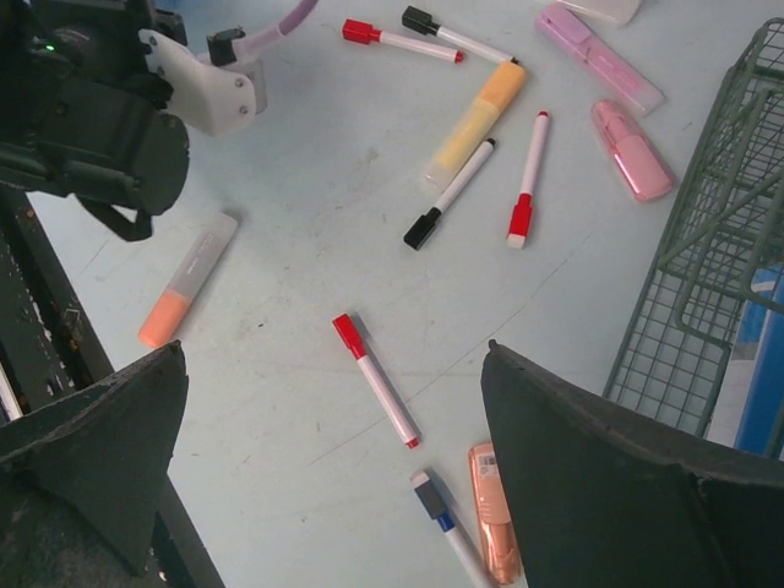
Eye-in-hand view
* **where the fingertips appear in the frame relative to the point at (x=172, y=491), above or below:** above
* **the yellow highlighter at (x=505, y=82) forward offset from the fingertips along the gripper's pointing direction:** 29.8 cm
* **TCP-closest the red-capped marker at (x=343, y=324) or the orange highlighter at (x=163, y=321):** the red-capped marker
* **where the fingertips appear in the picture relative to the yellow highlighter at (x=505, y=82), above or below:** below
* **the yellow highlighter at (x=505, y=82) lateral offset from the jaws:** 13.0 cm to the right
